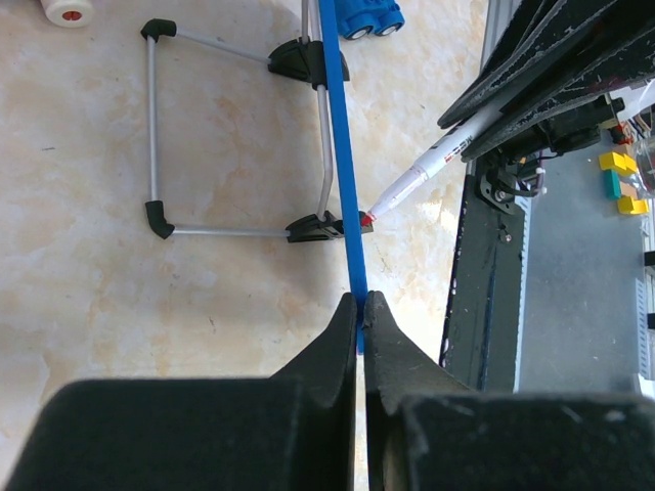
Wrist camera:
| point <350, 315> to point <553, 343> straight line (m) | 0.53 |
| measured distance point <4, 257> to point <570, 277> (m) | 0.64 |
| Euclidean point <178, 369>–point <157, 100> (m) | 0.19 |
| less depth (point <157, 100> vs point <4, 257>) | point <4, 257> |
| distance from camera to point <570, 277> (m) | 0.61 |
